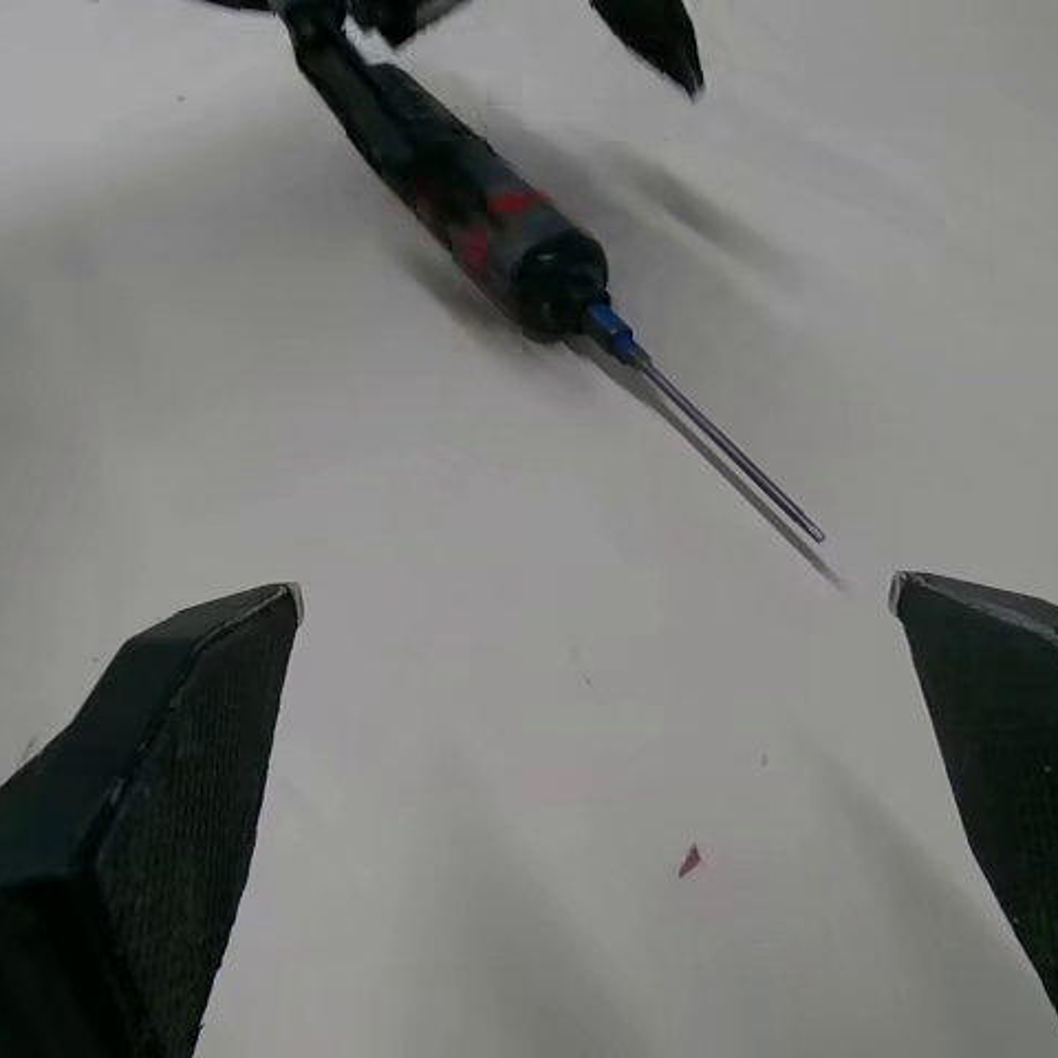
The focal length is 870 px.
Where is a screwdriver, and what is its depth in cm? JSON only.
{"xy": [538, 265], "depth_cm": 25.7}
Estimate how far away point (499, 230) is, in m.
0.263
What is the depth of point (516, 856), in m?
0.174
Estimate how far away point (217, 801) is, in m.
0.075
